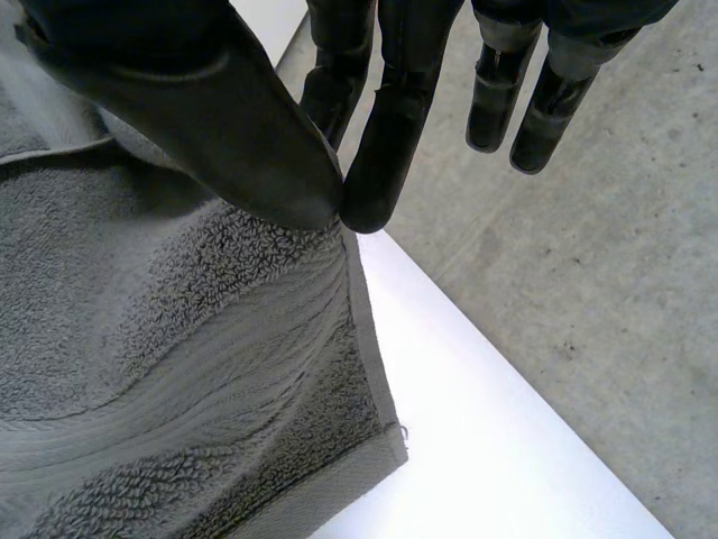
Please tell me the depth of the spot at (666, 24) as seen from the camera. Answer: 21.4 inches
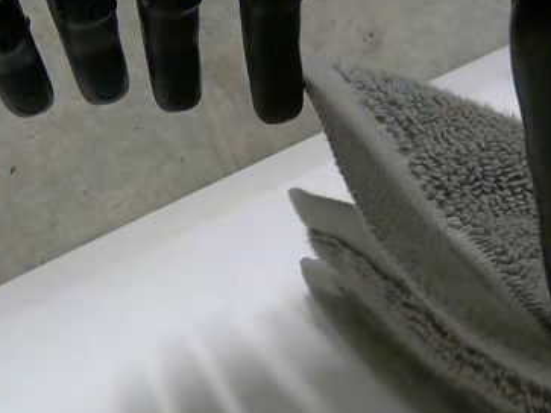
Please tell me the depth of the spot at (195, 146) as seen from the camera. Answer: 26.2 inches
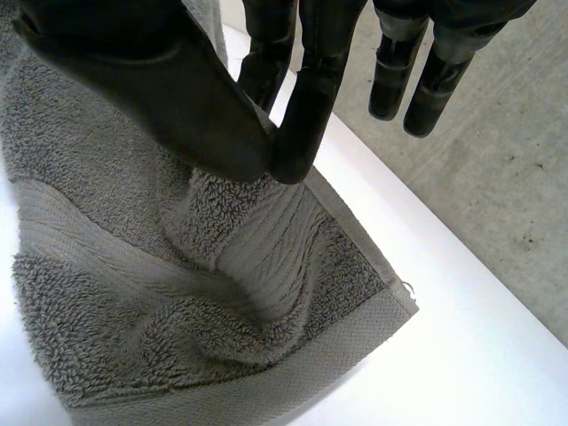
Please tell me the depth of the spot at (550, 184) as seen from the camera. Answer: 20.9 inches
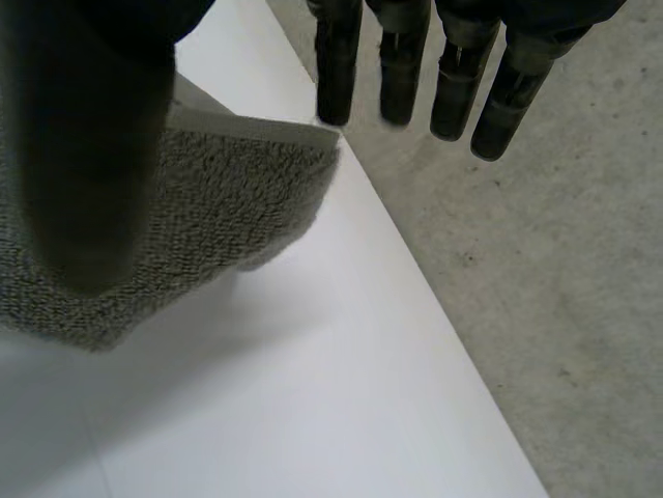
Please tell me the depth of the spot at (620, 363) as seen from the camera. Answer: 21.0 inches
